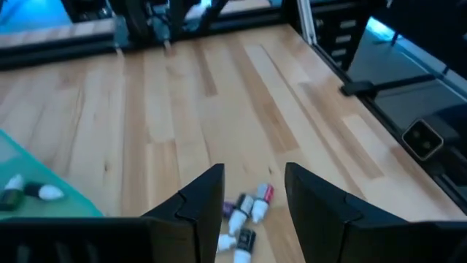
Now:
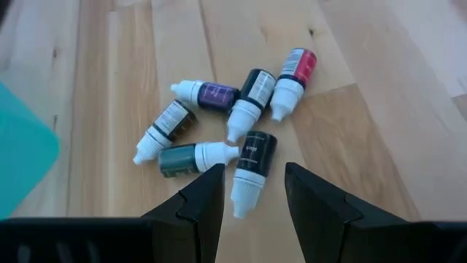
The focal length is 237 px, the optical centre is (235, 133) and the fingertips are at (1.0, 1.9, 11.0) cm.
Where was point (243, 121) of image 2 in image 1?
[237, 222]
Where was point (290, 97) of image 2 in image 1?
[261, 210]
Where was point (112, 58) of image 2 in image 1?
[150, 176]
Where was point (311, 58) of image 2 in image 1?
[271, 189]
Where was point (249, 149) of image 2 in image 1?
[242, 238]
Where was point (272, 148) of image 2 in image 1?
[254, 238]
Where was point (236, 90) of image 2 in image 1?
[233, 205]
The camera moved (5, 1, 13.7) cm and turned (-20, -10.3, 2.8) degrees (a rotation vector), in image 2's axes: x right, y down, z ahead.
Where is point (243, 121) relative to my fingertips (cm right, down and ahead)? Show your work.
Match in image 1: (237, 222)
Lens distortion: small
With the camera's turn undone = (237, 222) rotated by (20, 10.3, -2.8) degrees = (281, 135)
Parallax in x = 281 - 243 = 38 px
Pixels from centre = 281 - 235 = 46 px
Depth = (focal length * move right - pixels from centre * move ahead) / parallax = (237 * 5 - 46 * 13.7) / 38 = (1185 - 630.2) / 38 = 554.8 / 38 = 14.6 cm
Right of the camera = (x - centre x) * depth / focal length = (243 - 235) * 14.6 / 237 = 0.5 cm
Down from the camera = (y - centre y) * depth / focal length = (121 - 133) * 14.6 / 237 = -0.7 cm
From the fingertips = (right, down, depth) - fingertips = (0.5, -0.7, 14.6) - (1.0, 1.9, 11.0) = (-0.5, -2.6, 3.6) cm
Would closing now pinch that exact spot? no
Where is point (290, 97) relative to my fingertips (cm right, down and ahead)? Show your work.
Match in image 1: (261, 210)
Lens distortion: small
With the camera's turn undone = (261, 210) rotated by (20, 10.3, -2.8) degrees = (305, 123)
Parallax in y = 123 - 97 = 26 px
Pixels from centre = 123 - 133 = -10 px
Depth = (focal length * move down - pixels from centre * move ahead) / parallax = (237 * 1 - (-10) * 13.7) / 26 = (237 - (-137)) / 26 = 374 / 26 = 14.4 cm
Right of the camera = (x - centre x) * depth / focal length = (290 - 235) * 14.4 / 237 = 3.3 cm
Down from the camera = (y - centre y) * depth / focal length = (97 - 133) * 14.4 / 237 = -2.2 cm
From the fingertips = (right, down, depth) - fingertips = (3.3, -2.2, 14.4) - (1.0, 1.9, 11.0) = (2.3, -4.1, 3.4) cm
Would closing now pinch that exact spot? no
